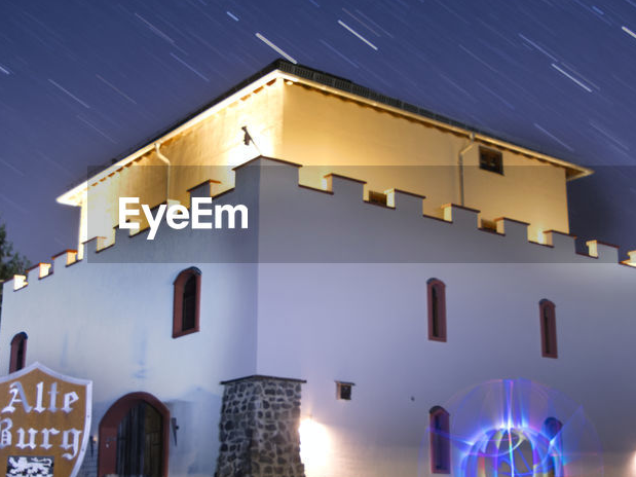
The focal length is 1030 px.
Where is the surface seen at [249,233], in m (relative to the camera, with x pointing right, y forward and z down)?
(-1.34, 19.95, -0.09)

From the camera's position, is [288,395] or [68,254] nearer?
[288,395]

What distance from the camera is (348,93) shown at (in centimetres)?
2438

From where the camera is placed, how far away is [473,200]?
1030 inches

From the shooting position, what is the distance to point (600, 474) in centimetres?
2357

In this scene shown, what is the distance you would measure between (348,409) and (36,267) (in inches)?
412

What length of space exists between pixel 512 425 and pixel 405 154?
7.04m

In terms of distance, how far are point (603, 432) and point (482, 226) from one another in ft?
18.0

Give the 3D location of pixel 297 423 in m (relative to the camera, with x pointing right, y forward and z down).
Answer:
(-0.38, 18.99, 3.39)

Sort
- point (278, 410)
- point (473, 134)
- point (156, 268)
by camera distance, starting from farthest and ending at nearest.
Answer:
point (473, 134)
point (156, 268)
point (278, 410)

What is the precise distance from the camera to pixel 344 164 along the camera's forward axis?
24.1m

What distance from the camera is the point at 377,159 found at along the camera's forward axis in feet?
81.2

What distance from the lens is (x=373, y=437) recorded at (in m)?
20.1

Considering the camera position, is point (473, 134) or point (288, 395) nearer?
point (288, 395)

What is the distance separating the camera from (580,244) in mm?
25721

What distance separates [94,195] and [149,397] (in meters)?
10.2

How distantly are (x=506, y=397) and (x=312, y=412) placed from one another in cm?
522

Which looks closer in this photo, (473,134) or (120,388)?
(120,388)

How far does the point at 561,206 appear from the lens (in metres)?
28.5

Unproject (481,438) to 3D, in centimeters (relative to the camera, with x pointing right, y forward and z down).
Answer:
(343, 2189, 420)

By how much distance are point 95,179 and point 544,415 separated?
14.3 metres

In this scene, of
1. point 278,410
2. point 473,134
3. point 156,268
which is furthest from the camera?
point 473,134

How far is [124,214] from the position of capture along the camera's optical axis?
2664 cm
